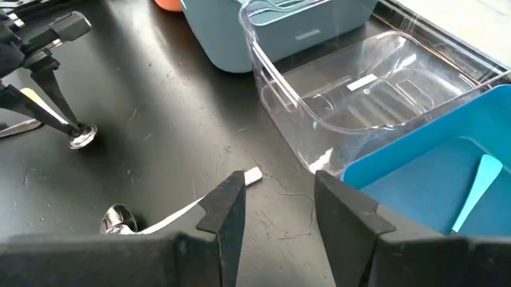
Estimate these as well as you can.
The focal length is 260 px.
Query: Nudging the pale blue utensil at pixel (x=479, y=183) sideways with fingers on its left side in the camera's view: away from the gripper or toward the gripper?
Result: away from the gripper
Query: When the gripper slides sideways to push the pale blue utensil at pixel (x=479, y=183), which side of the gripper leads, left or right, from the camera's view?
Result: right
